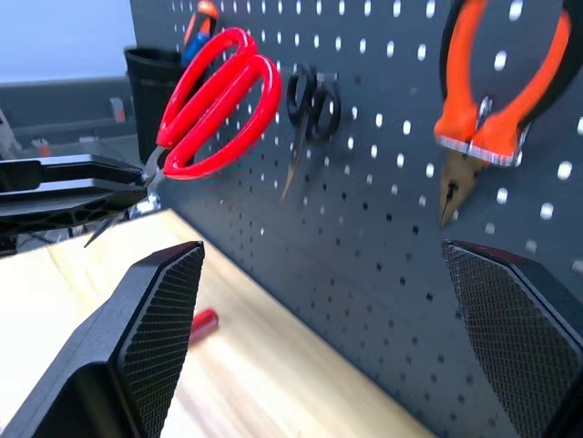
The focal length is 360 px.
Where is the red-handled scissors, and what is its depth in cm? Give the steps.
Position in the image: (189, 123)
Edges: (173, 178), (257, 51)
Apparent size = √((257 - 173)² + (178 - 51)²) = 152 px
Actual size ≈ 7.8 cm
Distance from the camera = focal length × actual size / apparent size = 360 × 7.8 / 152 = 18.5 cm
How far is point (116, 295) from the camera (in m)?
0.07
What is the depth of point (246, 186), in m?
0.43
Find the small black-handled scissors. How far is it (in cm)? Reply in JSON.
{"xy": [304, 114], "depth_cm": 28.8}
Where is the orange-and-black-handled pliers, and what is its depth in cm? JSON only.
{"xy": [490, 137], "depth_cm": 18.2}
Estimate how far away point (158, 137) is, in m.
0.20
